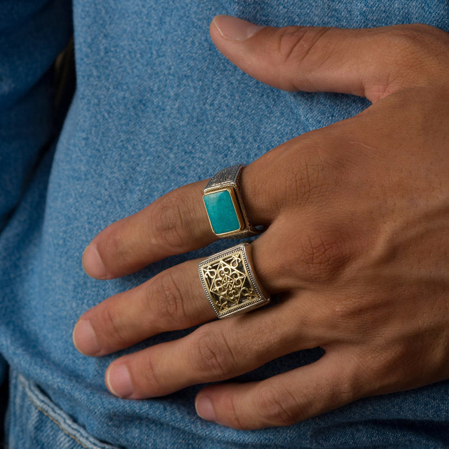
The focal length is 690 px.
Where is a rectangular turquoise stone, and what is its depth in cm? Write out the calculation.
Location: (221, 211)
Edge pixels: (213, 192), (229, 231)
Apparent size = sqrt((229 - 213)**2 + (231 - 192)**2) = 42 px
Physical size ~ 1.5 cm
Depth = focal length * physical size / apparent size = 690 * 1.5 / 42 = 24.6 cm
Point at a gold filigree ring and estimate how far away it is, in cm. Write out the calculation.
Location: (231, 281)
Edge pixels: (220, 252), (243, 312)
Apparent size = sqrt((243 - 220)**2 + (312 - 252)**2) = 64 px
Physical size ~ 2.2 cm
Depth = focal length * physical size / apparent size = 690 * 2.2 / 64 = 23.7 cm
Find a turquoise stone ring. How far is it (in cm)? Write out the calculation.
Location: (227, 205)
Edge pixels: (220, 170), (233, 238)
Apparent size = sqrt((233 - 220)**2 + (238 - 170)**2) = 69 px
Physical size ~ 2.4 cm
Depth = focal length * physical size / apparent size = 690 * 2.4 / 69 = 24.0 cm
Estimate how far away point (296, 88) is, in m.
0.250
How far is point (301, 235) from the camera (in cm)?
23.3
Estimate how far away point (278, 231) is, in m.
0.239
